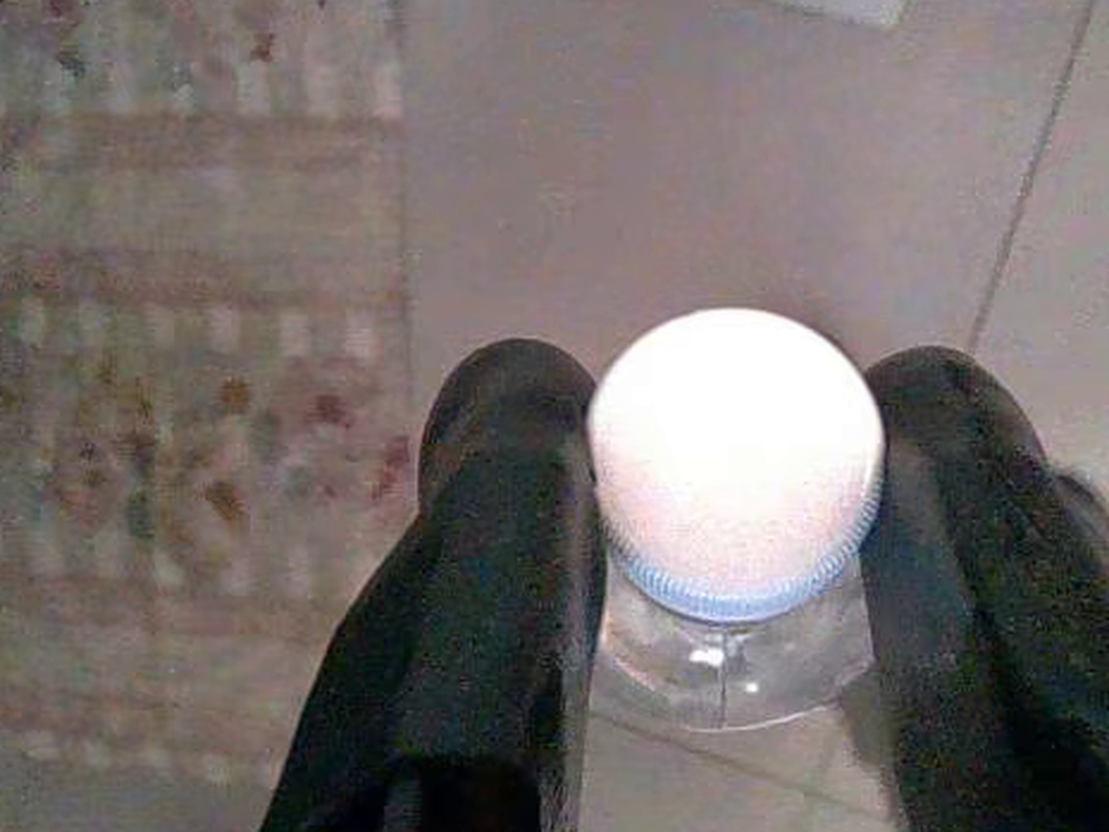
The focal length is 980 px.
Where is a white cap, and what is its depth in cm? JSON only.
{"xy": [733, 425], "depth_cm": 8.5}
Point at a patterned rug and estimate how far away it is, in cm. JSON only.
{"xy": [151, 258], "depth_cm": 69.1}
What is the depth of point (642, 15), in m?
0.612
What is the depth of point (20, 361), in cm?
71.8
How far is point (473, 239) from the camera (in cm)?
65.5
